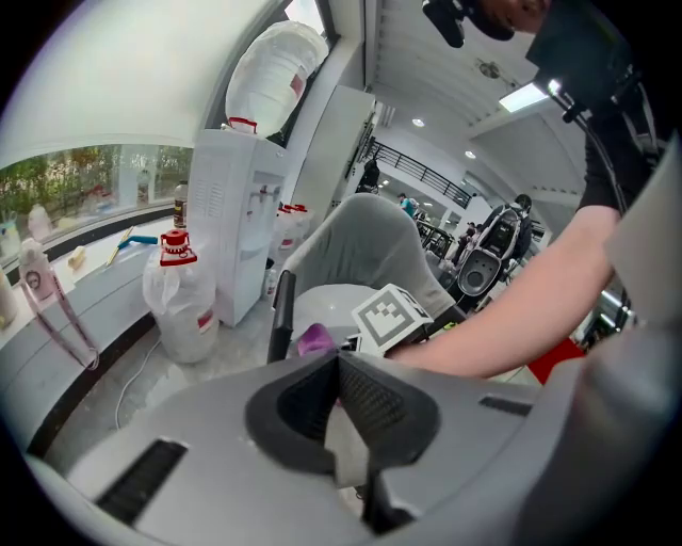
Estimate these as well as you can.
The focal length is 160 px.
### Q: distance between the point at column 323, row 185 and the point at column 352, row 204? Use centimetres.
Just about 135.8 cm.

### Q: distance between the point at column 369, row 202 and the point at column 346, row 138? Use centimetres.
Just about 143.2 cm.

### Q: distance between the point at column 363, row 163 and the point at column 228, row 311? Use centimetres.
Just about 296.2 cm.

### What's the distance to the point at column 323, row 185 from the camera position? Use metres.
That's 1.518 m.

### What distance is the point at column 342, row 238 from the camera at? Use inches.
Looks like 16.3 in.

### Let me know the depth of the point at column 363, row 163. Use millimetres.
Looks like 2491 mm.

